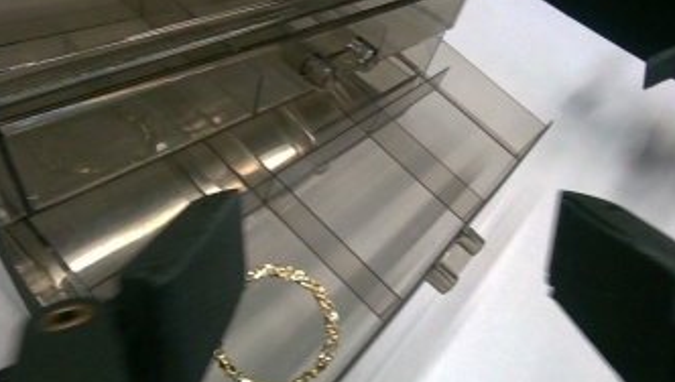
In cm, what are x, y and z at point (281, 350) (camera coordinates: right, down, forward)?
(-2.3, 6.6, 18.5)

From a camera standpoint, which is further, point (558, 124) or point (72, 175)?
point (558, 124)

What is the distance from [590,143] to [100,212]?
356 mm

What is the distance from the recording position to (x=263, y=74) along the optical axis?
147 mm

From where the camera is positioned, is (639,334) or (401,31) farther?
(401,31)

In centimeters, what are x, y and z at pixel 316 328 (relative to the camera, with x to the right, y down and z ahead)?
(-0.9, 6.0, 19.5)

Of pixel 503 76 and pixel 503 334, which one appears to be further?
pixel 503 76

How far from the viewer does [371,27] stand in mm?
181

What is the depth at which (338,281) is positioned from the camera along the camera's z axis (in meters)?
0.212

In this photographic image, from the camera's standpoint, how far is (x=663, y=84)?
1.589ft

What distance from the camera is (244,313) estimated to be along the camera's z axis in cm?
19.0

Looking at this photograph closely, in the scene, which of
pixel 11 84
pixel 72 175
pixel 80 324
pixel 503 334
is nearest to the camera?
pixel 80 324

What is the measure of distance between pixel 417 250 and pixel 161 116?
0.506 feet

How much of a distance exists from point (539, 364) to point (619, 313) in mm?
161

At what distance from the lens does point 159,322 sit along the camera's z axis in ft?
0.218

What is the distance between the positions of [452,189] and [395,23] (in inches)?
4.68

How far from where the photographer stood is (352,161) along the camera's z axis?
26.7 centimetres

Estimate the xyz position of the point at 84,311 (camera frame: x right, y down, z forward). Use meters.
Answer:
(-0.036, 0.017, 0.065)

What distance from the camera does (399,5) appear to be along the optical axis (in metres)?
0.188

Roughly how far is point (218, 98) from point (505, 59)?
1.138 feet

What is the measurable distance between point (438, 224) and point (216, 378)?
143 millimetres

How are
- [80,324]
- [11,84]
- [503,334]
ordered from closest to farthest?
[80,324] < [11,84] < [503,334]

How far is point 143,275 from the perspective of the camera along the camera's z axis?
67mm
